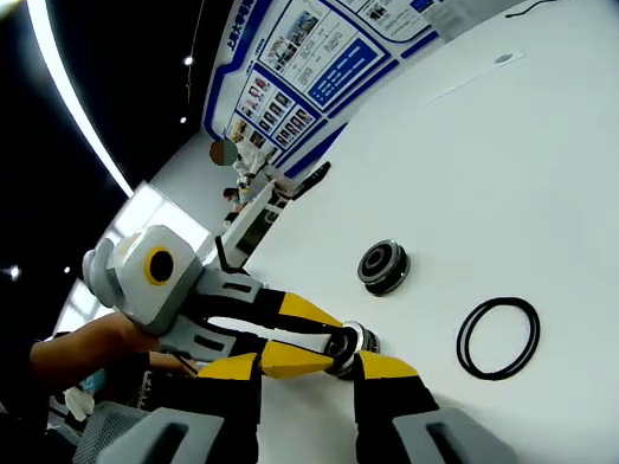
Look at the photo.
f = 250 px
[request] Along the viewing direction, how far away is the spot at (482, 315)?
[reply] approx. 4.2 inches
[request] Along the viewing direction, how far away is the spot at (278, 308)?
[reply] approx. 6.8 inches
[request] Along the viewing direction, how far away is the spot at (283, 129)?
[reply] approx. 126.9 inches
